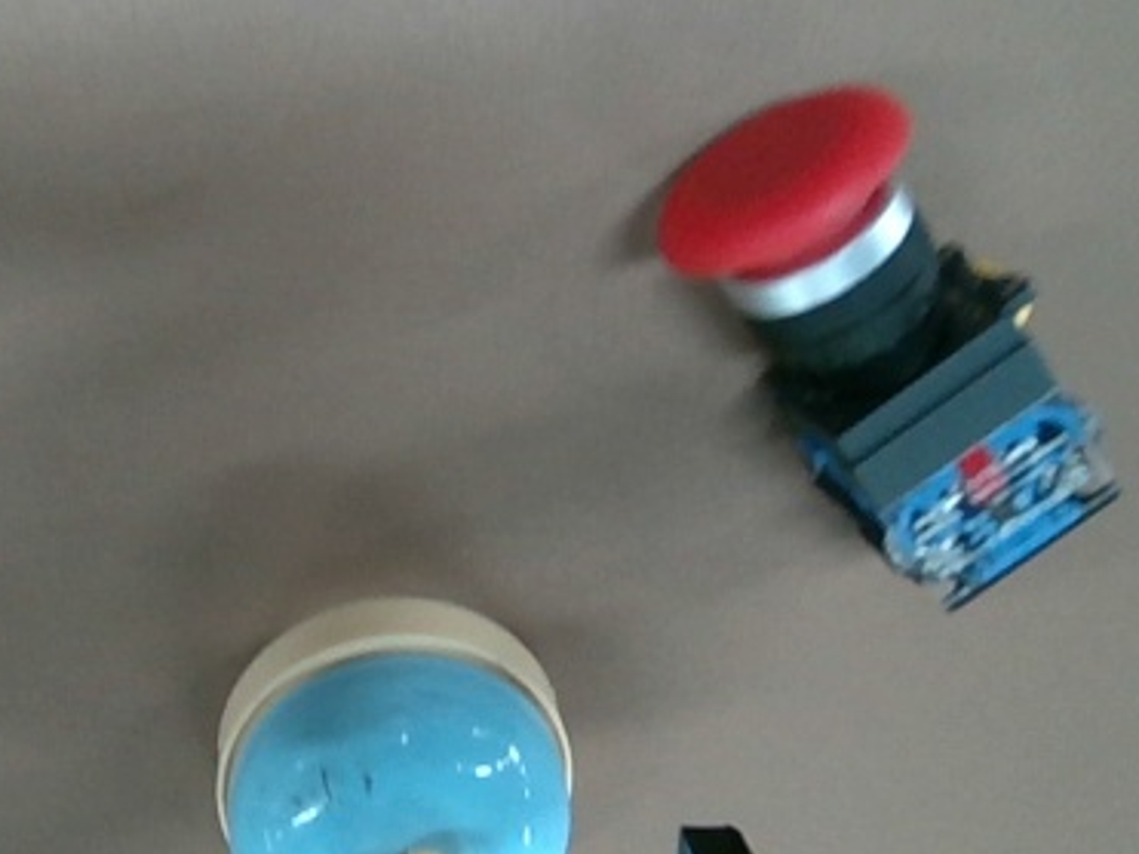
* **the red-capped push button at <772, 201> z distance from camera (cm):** 16.2
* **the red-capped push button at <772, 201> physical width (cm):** 3.6
